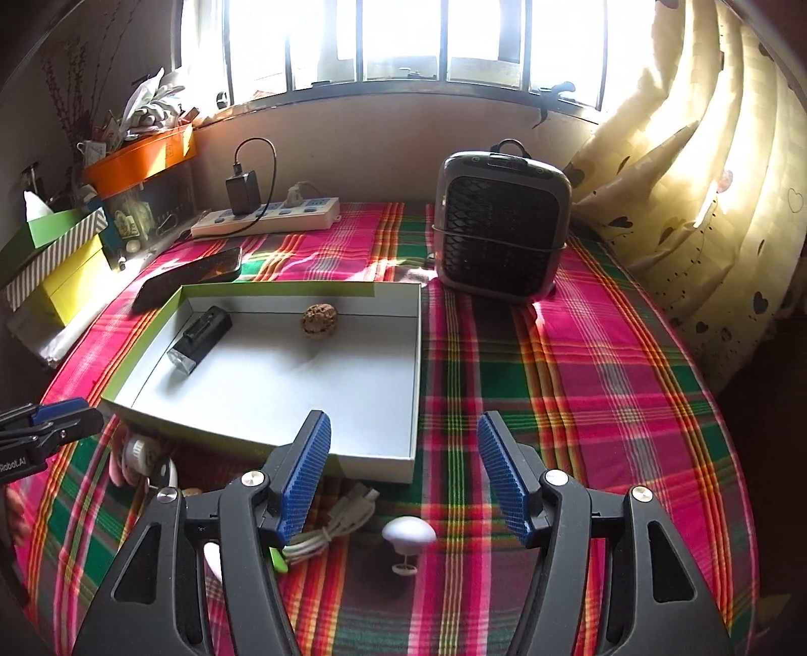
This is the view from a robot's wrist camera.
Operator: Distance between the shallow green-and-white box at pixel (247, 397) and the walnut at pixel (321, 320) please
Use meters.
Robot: 0.080 m
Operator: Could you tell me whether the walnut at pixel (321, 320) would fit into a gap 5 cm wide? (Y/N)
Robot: Y
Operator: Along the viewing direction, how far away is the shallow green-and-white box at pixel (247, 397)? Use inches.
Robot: 8.0 in
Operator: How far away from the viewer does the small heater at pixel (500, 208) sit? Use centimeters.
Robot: 22.5 cm
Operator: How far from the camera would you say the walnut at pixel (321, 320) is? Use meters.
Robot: 0.228 m
